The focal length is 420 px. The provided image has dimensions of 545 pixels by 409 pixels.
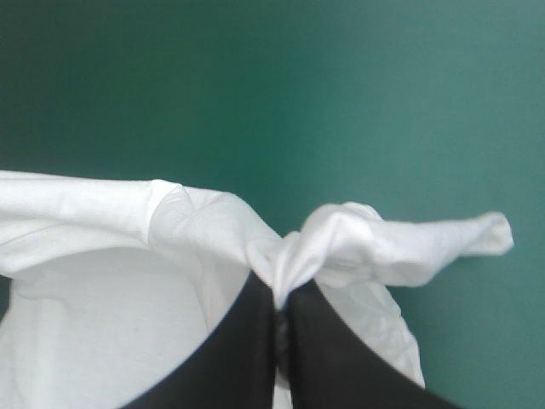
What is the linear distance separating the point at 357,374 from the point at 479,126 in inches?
12.45

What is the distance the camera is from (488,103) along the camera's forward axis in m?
0.340

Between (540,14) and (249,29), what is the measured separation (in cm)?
25.7

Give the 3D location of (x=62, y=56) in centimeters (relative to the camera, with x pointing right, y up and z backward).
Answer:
(-23.0, 14.1, -46.7)

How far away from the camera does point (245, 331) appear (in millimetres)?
84

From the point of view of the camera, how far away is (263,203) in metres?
0.356

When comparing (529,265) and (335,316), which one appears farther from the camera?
(529,265)

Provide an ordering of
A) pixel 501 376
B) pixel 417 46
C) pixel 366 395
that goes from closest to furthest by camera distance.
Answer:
pixel 366 395
pixel 501 376
pixel 417 46

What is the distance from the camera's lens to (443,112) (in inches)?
13.65

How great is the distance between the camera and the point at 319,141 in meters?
0.363

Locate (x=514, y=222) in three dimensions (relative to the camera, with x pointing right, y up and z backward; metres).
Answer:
(0.174, -0.027, -0.305)

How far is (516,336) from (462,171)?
0.393 feet

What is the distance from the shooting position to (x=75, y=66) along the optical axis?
46.0 centimetres

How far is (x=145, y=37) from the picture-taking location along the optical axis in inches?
17.74

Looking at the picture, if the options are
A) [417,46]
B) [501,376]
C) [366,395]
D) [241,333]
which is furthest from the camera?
[417,46]

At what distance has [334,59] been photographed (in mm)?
389

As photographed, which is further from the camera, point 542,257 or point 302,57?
point 302,57

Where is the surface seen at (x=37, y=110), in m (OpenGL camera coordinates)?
(-0.249, 0.079, -0.451)

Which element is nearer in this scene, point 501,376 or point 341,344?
point 341,344

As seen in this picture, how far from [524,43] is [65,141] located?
0.432 meters

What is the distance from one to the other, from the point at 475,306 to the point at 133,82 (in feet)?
1.212

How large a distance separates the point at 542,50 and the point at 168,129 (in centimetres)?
33.0

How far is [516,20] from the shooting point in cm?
35.9
